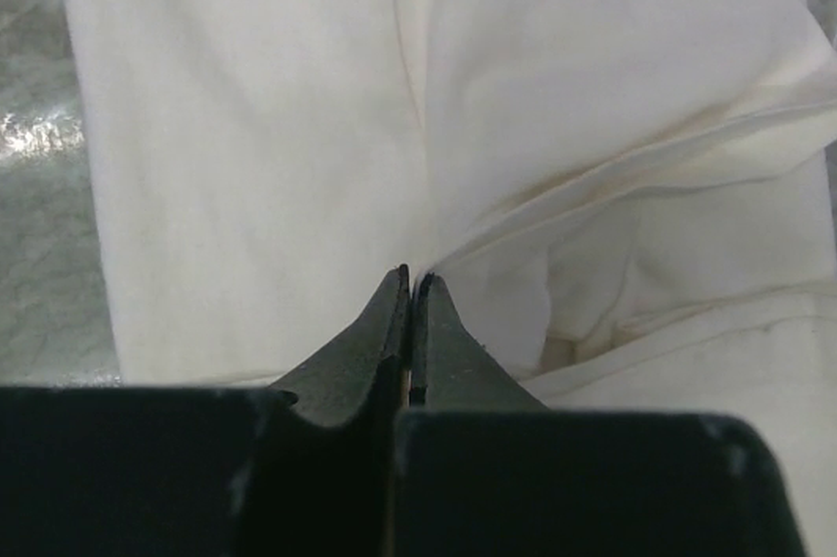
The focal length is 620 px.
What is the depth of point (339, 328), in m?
0.19
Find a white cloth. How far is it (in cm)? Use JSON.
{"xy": [526, 65], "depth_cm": 19.1}
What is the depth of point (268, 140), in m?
0.18
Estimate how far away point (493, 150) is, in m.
0.19
